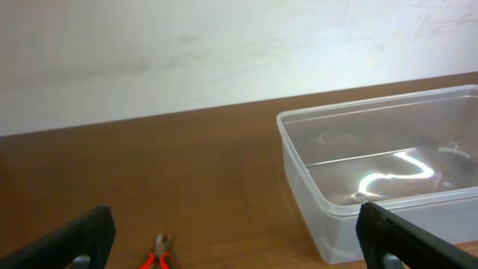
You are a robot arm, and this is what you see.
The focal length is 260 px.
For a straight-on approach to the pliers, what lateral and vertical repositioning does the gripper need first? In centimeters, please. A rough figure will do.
9 cm to the left and 19 cm down
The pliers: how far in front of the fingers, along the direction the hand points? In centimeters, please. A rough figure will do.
about 13 cm
